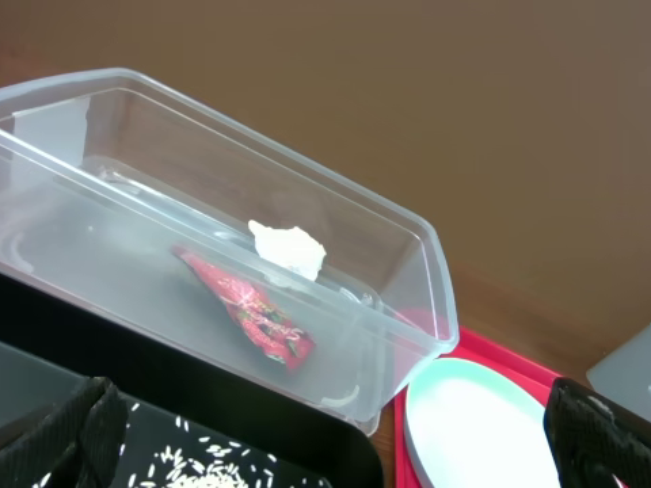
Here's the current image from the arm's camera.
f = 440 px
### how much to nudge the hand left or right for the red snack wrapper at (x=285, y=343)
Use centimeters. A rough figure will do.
3 centimeters to the left to line up with the red snack wrapper at (x=285, y=343).

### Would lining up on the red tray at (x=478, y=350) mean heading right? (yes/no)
Yes.

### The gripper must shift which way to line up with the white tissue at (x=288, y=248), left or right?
left

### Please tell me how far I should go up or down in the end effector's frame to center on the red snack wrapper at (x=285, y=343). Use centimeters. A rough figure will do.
In the tool frame, the vertical correction needed to align with the red snack wrapper at (x=285, y=343) is 11 centimeters down.

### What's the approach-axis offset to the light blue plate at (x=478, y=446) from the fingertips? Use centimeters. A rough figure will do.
The light blue plate at (x=478, y=446) is 17 centimeters ahead.

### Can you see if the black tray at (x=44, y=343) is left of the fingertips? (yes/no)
Yes.

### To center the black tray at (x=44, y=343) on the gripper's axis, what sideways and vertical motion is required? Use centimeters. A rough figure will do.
To center the black tray at (x=44, y=343) on the tool axis, the gripper moves 16 centimeters to the left and 8 centimeters down.

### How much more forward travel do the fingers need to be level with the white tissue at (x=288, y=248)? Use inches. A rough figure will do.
Roughly 10 inches ahead of the tips.

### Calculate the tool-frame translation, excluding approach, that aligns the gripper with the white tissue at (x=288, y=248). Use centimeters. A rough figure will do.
In the gripper's own frame, pointing the fingers straight at the white tissue at (x=288, y=248) calls for a shift of 4 centimeters to the left and 10 centimeters down.

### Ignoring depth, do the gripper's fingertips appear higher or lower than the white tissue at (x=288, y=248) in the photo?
In the photo, the gripper's fingertips appear lower than the white tissue at (x=288, y=248).

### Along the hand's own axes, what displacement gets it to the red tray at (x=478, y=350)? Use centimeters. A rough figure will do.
The TCP reaches the red tray at (x=478, y=350) after a tool-frame translation of 15 centimeters to the right, 23 centimeters down and 30 centimeters forward.

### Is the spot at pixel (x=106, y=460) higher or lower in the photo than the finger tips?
The spot at pixel (x=106, y=460) is lower in the photo.

